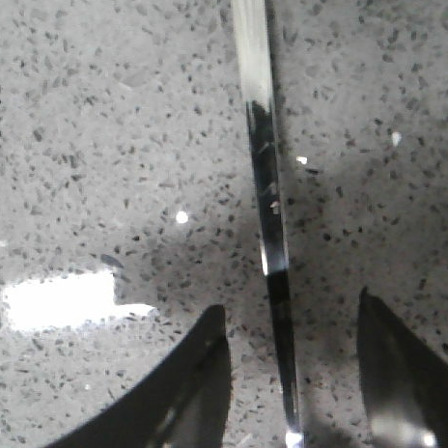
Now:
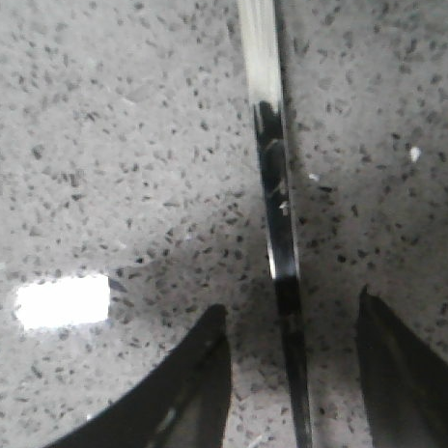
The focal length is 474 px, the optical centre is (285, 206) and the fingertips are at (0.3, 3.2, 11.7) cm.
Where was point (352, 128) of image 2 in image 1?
[338, 114]
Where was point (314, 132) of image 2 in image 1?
[302, 117]
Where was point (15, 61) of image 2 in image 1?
[17, 46]
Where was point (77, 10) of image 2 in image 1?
out of view
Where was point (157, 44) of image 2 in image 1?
[153, 32]
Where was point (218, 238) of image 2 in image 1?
[211, 217]
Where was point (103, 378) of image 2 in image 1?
[101, 351]
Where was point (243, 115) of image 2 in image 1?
[235, 100]
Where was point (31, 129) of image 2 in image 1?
[32, 112]
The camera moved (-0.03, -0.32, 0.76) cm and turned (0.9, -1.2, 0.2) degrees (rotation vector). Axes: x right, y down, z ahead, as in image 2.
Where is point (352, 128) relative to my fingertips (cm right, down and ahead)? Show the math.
In image 1: (338, 114)
Lens distortion: small
Without the rotation = (338, 114) rotated by (-0.9, 1.2, -0.2) degrees = (348, 121)
Parallax in y = 121 - 128 = -7 px, too small to triangulate
Depth ≈ 12.4 cm
Right of the camera = (x - centre x) × depth / focal length = (352 - 285) × 12.4 / 474 = 1.8 cm
Down from the camera = (y - centre y) × depth / focal length = (128 - 206) × 12.4 / 474 = -2.0 cm
From the fingertips = (right, down, depth) - fingertips = (1.8, -2.0, 12.4) - (0.3, 3.2, 11.7) = (1.5, -5.2, 0.7) cm
Between the fingers? no
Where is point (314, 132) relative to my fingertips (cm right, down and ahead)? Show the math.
In image 1: (302, 117)
Lens distortion: small
Without the rotation = (302, 117) rotated by (-0.9, 1.2, -0.2) degrees = (312, 125)
Parallax in y = 125 - 132 = -7 px, too small to triangulate
Depth ≈ 12.4 cm
Right of the camera = (x - centre x) × depth / focal length = (314 - 285) × 12.4 / 474 = 0.8 cm
Down from the camera = (y - centre y) × depth / focal length = (132 - 206) × 12.4 / 474 = -1.9 cm
From the fingertips = (right, down, depth) - fingertips = (0.8, -1.9, 12.4) - (0.3, 3.2, 11.7) = (0.5, -5.1, 0.7) cm
Between the fingers? no
